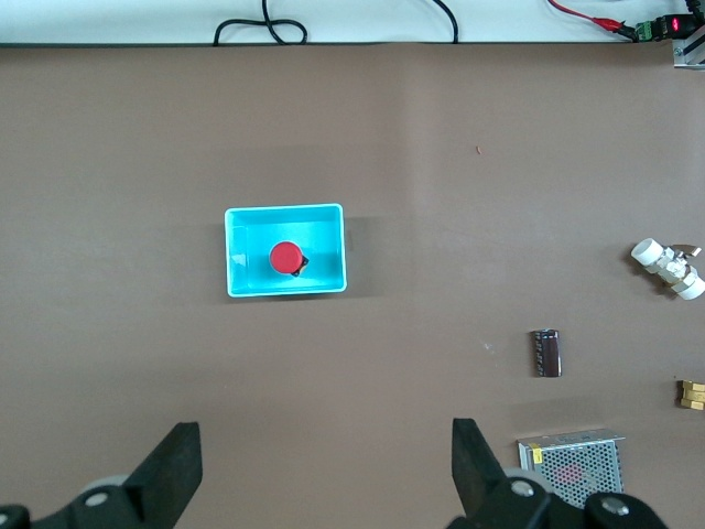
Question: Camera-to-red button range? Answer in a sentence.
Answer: The range from the camera to the red button is 51.0 cm.

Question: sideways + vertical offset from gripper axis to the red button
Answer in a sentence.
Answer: Lining up the fingers on the red button means moving them 7.5 cm left and 4.5 cm up.

